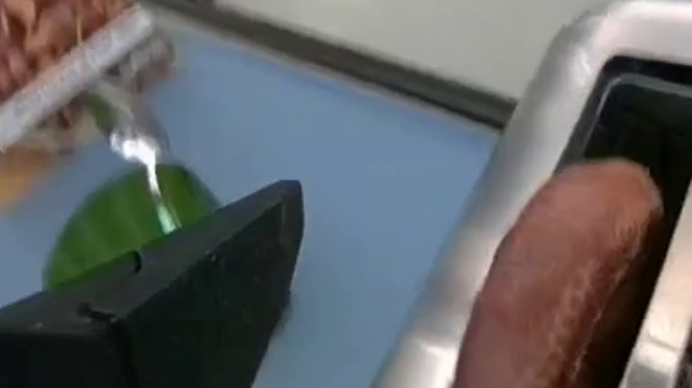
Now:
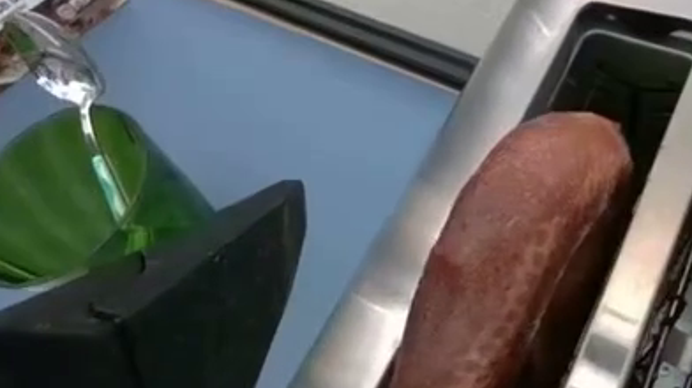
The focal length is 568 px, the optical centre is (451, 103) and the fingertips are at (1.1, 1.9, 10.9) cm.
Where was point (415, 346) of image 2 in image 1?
[466, 385]
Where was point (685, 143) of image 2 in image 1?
out of view
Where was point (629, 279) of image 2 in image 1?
[665, 315]
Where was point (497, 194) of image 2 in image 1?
[535, 242]
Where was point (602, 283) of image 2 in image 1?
[640, 323]
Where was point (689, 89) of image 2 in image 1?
out of view
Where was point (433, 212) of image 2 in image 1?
[479, 254]
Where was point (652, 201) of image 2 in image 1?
[683, 242]
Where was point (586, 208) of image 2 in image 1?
[619, 253]
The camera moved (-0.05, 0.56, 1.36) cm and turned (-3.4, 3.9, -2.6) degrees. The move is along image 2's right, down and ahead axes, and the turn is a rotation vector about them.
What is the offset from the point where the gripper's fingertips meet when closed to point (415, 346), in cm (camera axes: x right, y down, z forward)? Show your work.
In image 1: (466, 385)
Lens distortion: small
Corrected for the turn = (466, 385) rotated by (3.4, -3.9, 2.6) degrees = (416, 344)
Parallax in y = 344 − 346 = -2 px, too small to triangulate
Depth by eye ≈ 11.7 cm
Right of the camera = (x − centre x) × depth ÷ focal length = (415 − 451) × 11.7 ÷ 568 = -0.7 cm
Down from the camera = (y − centre y) × depth ÷ focal length = (346 − 103) × 11.7 ÷ 568 = 5.0 cm
From the fingertips = (right, down, depth) − fingertips = (-0.7, 5.0, 11.7) − (1.1, 1.9, 10.9) = (-1.8, 3.1, 0.8) cm
Between the fingers? no
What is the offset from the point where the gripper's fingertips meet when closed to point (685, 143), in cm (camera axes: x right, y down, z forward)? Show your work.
In image 1: out of view, so can't triangulate
Depth by eye ≈ 14.2 cm
Right of the camera = (x − centre x) × depth ÷ focal length = (685 − 451) × 14.2 ÷ 568 = 5.8 cm
Down from the camera = (y − centre y) × depth ÷ focal length = (143 − 103) × 14.2 ÷ 568 = 1.0 cm
From the fingertips = (right, down, depth) − fingertips = (5.8, 1.0, 14.2) − (1.1, 1.9, 10.9) = (4.7, -0.9, 3.3) cm
Between the fingers? no
